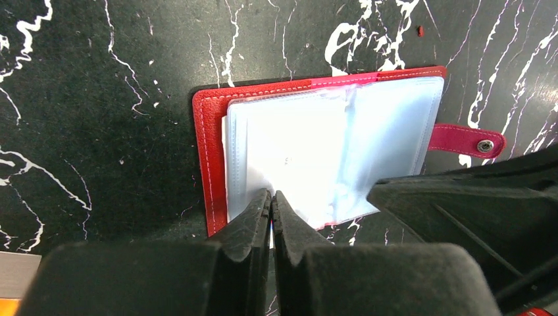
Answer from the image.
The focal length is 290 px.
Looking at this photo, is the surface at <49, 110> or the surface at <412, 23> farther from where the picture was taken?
For the surface at <49, 110> versus the surface at <412, 23>, the deeper object is the surface at <412, 23>.

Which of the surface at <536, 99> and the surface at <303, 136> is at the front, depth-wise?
Of the surface at <536, 99> and the surface at <303, 136>, the lower depth value goes to the surface at <303, 136>.

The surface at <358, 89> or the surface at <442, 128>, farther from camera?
Between the surface at <358, 89> and the surface at <442, 128>, the one lying at greater depth is the surface at <442, 128>.

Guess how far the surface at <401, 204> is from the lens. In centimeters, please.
Looking through the camera, the surface at <401, 204> is about 16.5cm away.

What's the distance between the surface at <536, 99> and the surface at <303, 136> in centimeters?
The direct distance between the surface at <536, 99> and the surface at <303, 136> works out to 25.2cm.

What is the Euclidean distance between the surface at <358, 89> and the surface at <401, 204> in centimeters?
distance from the surface at <358, 89> to the surface at <401, 204> is roughly 7.1cm

